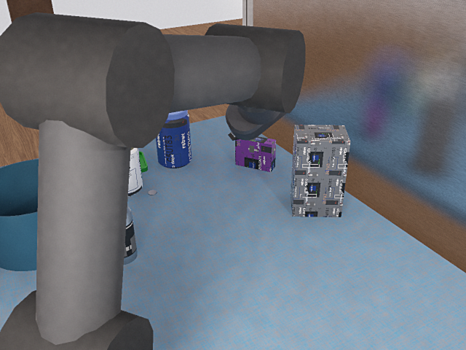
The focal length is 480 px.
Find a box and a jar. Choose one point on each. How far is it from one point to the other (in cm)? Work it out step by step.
Box: at (256, 153), depth ≈ 109.9 cm
Jar: at (175, 141), depth ≈ 108.7 cm
Difference in the image plane ≈ 18.9 cm
Depth difference = 109.9 − 108.7 = 1.2 cm
Distance = √(difference in the image plane² + depth difference²) = √(18.9² + 1.2²) = 18.9 cm
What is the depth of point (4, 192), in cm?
91.7
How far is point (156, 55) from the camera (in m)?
0.39
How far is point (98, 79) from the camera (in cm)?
33.5
